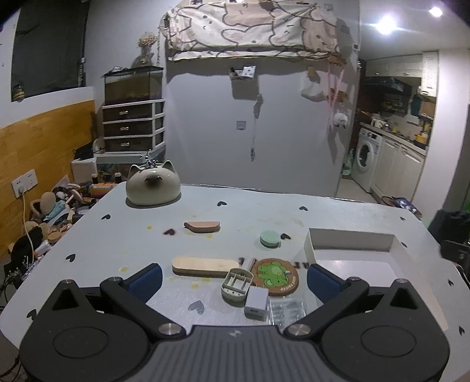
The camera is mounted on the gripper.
(1) Someone wants to drag the grey ribbed plastic holder at x=236, y=284 to the white open box at x=352, y=239. Do they drag it right or left in the picture?
a. left
b. right
Solution: b.
(2) Looking at the mint-green disc, would the small white charger block at x=256, y=303 have to come closer to the camera or go farther from it to end up there?
a. closer
b. farther
Solution: b.
(3) Is the mint-green disc narrow enough to fit between the fingers when they open to 40 millimeters?
a. No
b. Yes
Solution: a.
